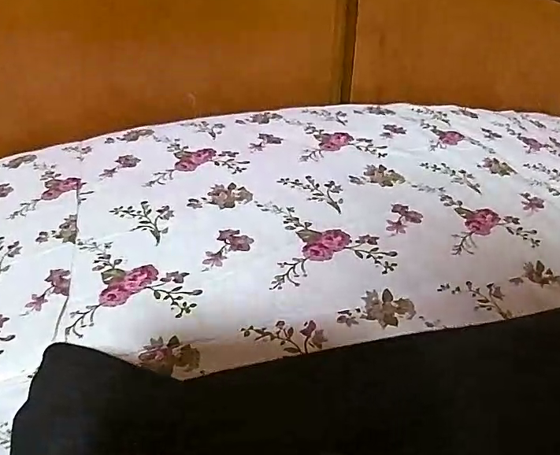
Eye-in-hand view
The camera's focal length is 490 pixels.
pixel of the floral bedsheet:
168,231
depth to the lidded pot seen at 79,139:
not visible
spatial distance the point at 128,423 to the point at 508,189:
28.0 cm
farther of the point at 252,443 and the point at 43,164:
the point at 43,164
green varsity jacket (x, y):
not visible
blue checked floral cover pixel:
no blue checked floral cover in this image
